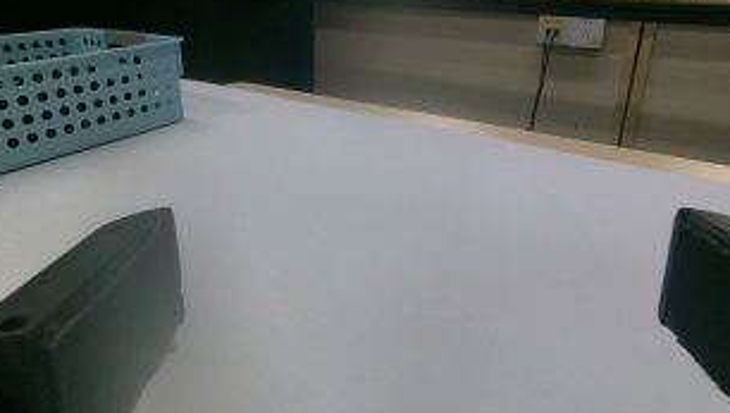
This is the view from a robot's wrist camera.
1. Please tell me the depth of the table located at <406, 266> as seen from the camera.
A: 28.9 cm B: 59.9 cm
A
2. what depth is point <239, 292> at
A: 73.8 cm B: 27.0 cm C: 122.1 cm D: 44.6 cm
B
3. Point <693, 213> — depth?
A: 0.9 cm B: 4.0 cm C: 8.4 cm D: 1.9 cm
C
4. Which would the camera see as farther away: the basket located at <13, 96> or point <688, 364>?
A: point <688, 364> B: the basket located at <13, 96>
B
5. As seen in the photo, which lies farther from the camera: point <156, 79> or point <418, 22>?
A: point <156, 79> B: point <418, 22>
B
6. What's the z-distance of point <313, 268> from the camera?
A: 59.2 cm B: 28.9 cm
B
